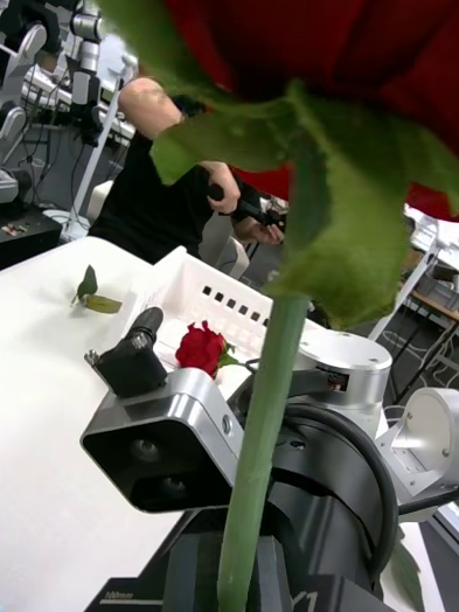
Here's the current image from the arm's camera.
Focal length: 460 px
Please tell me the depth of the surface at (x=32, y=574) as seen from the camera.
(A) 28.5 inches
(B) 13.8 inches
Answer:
(B) 13.8 inches
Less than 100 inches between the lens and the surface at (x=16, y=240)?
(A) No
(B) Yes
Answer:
(B) Yes
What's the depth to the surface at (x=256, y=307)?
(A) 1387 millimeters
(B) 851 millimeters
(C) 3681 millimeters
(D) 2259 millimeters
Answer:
(B) 851 millimeters
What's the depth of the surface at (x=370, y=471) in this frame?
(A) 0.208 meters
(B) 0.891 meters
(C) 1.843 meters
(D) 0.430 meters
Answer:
(A) 0.208 meters
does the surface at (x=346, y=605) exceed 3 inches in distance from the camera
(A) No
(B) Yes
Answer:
(B) Yes
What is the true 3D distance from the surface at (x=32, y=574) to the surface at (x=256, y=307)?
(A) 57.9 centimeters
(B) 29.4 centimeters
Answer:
(A) 57.9 centimeters
